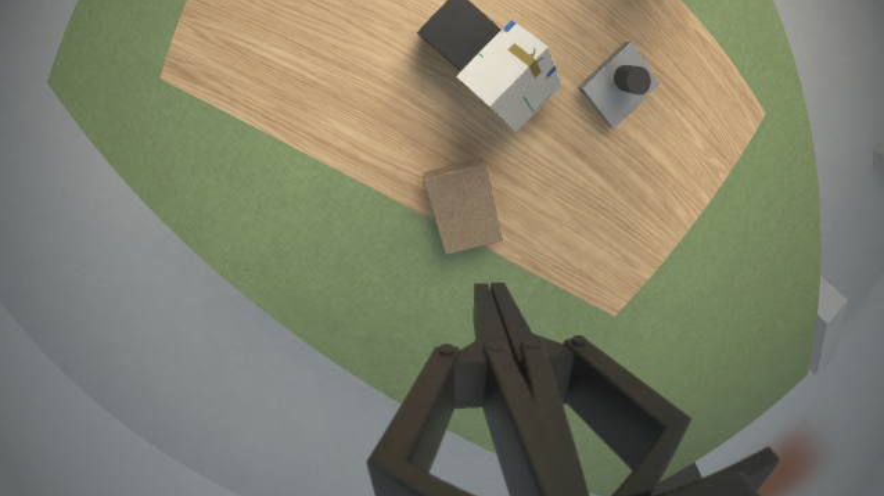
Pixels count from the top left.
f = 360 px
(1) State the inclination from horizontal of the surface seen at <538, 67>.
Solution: 51 deg
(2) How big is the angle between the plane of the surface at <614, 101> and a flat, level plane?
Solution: 0 deg
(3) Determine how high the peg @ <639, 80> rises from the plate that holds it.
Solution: 3 centimeters
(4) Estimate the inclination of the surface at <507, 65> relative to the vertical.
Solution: 53 deg
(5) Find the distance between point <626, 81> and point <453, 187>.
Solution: 19 centimeters
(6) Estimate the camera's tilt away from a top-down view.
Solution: 30 deg
